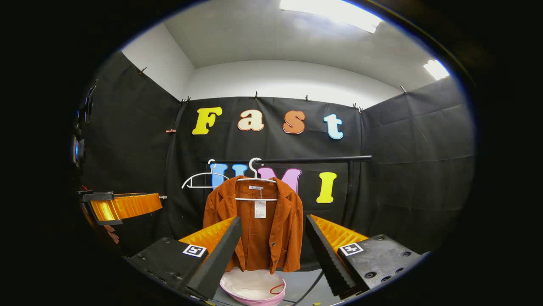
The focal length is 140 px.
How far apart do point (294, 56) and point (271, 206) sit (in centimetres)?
246.7

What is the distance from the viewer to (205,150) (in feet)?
3.489

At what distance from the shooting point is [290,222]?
1.639ft

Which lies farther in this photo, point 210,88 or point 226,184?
point 210,88

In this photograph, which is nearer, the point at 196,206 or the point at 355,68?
the point at 196,206

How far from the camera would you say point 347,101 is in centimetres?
130.9

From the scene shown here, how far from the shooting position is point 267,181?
540 mm

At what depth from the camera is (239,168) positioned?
1041 millimetres

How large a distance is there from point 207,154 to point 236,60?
1978 mm

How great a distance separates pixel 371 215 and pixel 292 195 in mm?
920

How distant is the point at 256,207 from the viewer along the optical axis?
522 mm

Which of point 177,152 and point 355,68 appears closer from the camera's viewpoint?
point 177,152

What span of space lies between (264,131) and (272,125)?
0.341ft

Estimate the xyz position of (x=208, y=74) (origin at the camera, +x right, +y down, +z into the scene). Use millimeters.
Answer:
(-1066, -1532, 1654)

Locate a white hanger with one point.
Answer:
(256, 180)

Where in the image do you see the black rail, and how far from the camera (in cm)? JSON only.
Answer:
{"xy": [314, 160], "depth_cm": 40.6}

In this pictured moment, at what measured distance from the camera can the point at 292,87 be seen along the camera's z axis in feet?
5.226

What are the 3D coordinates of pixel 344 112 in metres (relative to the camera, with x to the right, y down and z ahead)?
(0.747, -0.517, 1.205)

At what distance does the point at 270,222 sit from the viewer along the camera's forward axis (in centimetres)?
51.1
